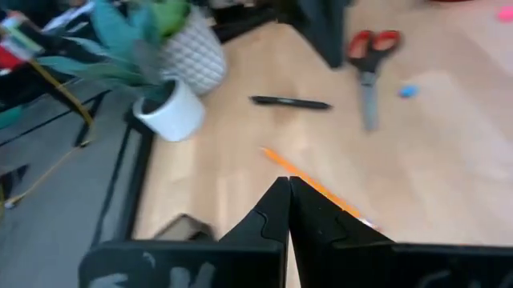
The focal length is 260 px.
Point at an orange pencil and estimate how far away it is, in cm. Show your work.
Location: (275, 157)
Endpoints: (262, 148), (376, 228)
Size in the image = √((376 − 262)² + (228 − 148)²) = 139 px
Real size ≈ 18.0 cm
Depth = focal length × real size / size in the image = 260 × 18.0 / 139 = 33.7 cm
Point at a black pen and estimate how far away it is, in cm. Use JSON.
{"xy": [264, 100], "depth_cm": 43.0}
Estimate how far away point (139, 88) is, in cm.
40.6
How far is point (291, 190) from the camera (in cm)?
9.2
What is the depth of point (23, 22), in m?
1.688
